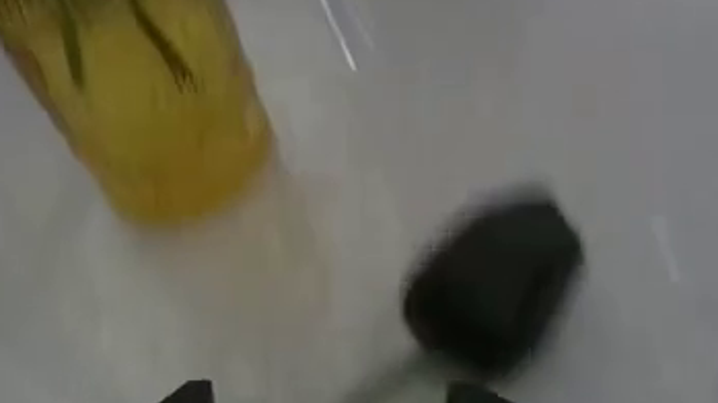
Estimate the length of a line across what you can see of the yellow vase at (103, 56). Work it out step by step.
Actual size ≈ 6.0 cm
Edges: (28, 83), (228, 12)
Size in the image = sqrt((228 - 28)^2 + (83 - 12)^2) = 212 px
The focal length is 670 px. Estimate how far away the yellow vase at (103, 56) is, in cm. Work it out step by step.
Distance from the camera = focal length * actual size / size in the image = 670 * 6.0 / 212 = 19.0 cm
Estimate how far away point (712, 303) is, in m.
0.15
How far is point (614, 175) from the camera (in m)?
0.18
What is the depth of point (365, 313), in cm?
17.7
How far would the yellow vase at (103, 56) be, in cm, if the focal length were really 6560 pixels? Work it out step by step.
Distance from the camera = focal length * actual size / size in the image = 6560 * 6.0 / 212 = 185.7 cm
